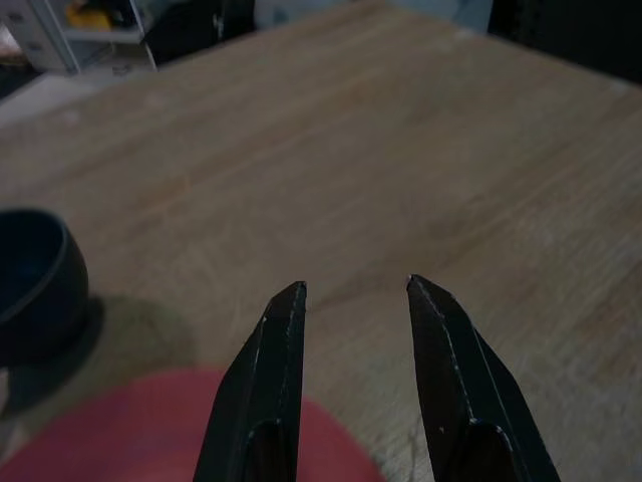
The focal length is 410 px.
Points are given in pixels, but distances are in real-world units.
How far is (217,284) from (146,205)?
118 millimetres

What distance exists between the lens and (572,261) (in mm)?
262

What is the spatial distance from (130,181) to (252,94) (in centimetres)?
16.7

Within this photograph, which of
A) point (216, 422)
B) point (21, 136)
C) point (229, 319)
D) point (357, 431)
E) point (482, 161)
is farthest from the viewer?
point (21, 136)

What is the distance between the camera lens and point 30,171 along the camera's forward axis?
40.0cm

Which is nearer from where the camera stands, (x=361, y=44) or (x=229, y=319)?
(x=229, y=319)

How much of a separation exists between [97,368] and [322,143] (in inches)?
9.99

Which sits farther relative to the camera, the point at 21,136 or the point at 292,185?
the point at 21,136

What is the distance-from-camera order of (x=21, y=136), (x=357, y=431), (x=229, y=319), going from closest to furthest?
(x=357, y=431)
(x=229, y=319)
(x=21, y=136)

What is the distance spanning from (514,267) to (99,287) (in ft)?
0.948

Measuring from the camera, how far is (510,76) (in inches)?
16.51

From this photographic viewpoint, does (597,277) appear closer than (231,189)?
Yes

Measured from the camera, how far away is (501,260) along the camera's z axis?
269 mm

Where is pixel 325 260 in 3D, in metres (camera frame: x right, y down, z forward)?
(0.002, 0.017, 0.285)

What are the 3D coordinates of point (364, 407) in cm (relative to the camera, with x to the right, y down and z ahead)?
(2.3, 9.2, 21.6)

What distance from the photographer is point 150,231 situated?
1.066 feet

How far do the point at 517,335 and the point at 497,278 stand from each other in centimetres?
4.1

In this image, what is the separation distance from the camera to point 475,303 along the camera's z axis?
25.0 cm

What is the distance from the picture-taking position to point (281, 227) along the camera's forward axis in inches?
12.25

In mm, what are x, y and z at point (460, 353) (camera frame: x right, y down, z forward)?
(26, 22, 75)

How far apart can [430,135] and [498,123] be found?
6.4cm

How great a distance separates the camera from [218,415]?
6.9 centimetres

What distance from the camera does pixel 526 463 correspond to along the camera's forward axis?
0.203 feet
